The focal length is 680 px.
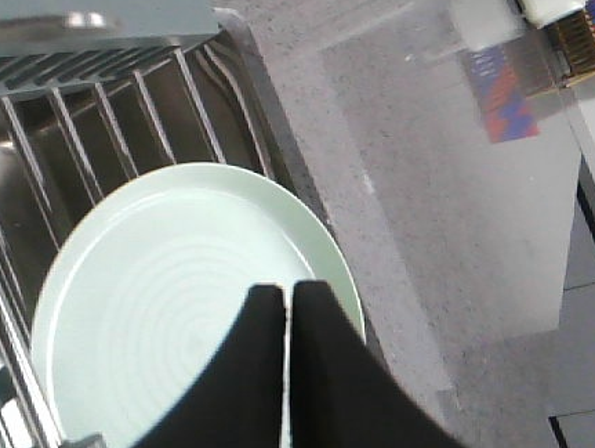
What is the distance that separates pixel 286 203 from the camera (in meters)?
0.386

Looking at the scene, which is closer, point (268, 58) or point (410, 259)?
point (268, 58)

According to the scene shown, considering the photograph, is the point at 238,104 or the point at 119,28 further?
the point at 238,104

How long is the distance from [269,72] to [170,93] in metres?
0.068

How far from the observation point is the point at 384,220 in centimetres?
52.4

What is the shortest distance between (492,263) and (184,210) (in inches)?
19.00

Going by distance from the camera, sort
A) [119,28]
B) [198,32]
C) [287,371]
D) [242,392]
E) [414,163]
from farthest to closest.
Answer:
[414,163] > [198,32] > [119,28] > [287,371] > [242,392]

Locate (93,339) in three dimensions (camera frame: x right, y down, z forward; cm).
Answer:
(-9.5, 5.3, 32.2)

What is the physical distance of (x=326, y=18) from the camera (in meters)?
0.551

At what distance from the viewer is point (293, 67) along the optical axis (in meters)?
0.464

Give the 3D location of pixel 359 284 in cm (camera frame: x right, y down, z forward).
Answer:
(4.1, 3.9, 45.4)

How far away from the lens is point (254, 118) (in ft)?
1.431

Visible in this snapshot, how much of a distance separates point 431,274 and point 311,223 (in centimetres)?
21.7

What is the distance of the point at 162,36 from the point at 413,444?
30.1 centimetres

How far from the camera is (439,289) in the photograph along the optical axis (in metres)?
0.582

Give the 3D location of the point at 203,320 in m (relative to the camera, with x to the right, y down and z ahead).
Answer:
(-0.050, 0.050, 0.368)

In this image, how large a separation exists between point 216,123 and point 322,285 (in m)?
0.339

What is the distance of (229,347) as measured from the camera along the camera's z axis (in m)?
0.094

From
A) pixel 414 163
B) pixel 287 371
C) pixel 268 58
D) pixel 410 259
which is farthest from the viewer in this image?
pixel 414 163

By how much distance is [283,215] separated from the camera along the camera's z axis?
15.34 inches

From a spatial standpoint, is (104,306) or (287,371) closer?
(287,371)

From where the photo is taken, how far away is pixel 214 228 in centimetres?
37.5

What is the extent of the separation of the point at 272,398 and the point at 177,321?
0.928ft
